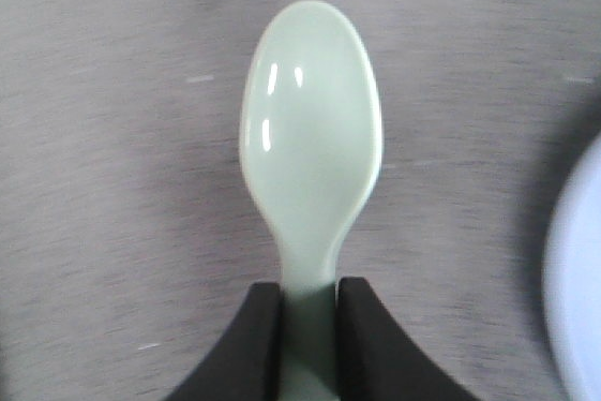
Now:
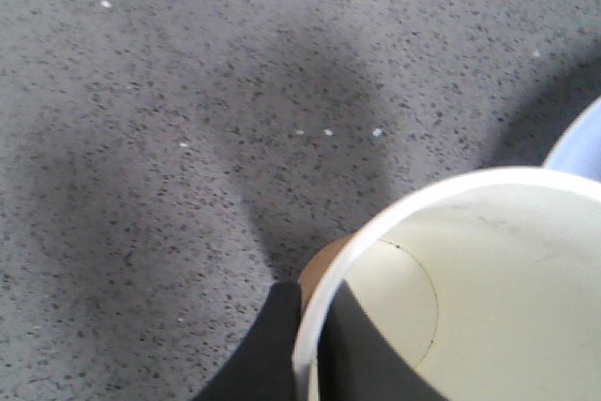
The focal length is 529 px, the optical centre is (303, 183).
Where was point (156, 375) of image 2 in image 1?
hidden
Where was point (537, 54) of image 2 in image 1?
[577, 79]
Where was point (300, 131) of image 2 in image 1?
hidden
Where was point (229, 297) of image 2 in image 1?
hidden
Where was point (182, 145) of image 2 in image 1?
hidden
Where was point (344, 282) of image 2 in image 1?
moved
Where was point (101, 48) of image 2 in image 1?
[197, 113]
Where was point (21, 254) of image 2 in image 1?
[143, 281]
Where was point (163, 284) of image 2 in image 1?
hidden
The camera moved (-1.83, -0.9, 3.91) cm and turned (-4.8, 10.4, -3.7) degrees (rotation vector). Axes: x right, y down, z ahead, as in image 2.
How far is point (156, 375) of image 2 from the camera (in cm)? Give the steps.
In image 1: hidden, so can't triangulate
Depth by eye ≈ 23.5 cm
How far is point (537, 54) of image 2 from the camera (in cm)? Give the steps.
In image 1: (577, 79)
Lens distortion: small
Corrected for the turn = (577, 79) rotated by (4.8, -10.4, 3.7) degrees = (475, 56)
Disparity in x = 475 − 537 = -62 px
Pixels from centre = 475 − 303 = 172 px
Depth = (focal length × move right − pixels from centre × move ahead) ÷ disparity = (529 × (-1.83) − 172 × 3.91) ÷ (-62) = (-968.07 − 672.52) ÷ (-62) = -1640.59 ÷ (-62) = 26.5 cm
